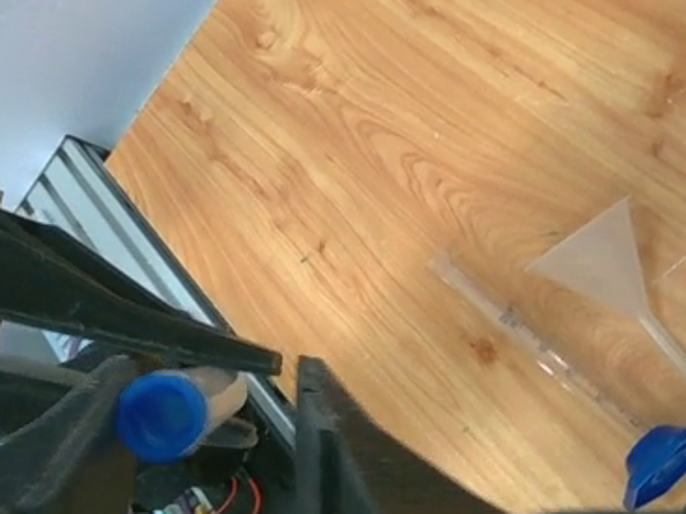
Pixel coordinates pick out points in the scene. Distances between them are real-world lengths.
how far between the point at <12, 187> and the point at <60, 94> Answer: 10 cm.
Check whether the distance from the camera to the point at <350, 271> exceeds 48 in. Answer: No.
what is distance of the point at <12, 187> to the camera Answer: 69 cm.
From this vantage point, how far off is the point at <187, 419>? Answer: 12 cm.
